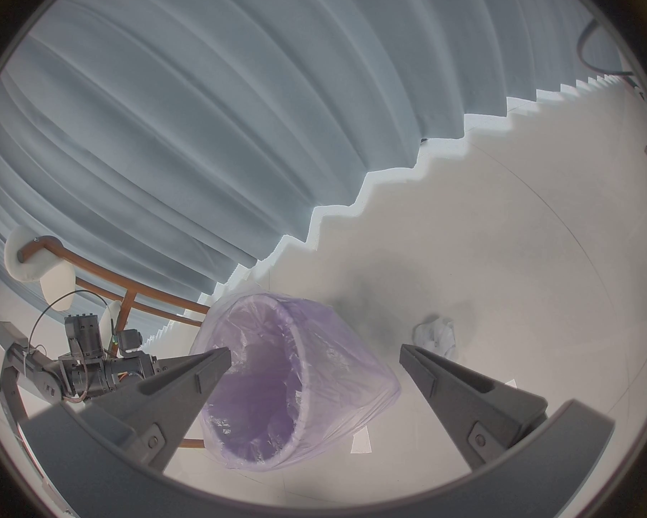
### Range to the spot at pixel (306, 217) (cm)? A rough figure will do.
That's 56 centimeters.

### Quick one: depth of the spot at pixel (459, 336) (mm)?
It's roughly 264 millimeters from the lens.

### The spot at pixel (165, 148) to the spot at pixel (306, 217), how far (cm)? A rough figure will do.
It comes to 44 centimeters.

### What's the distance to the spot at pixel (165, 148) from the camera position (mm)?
Roughly 330 millimeters.

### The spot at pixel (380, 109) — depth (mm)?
Maybe 329 millimeters.

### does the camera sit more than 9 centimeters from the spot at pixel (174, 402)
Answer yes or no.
no

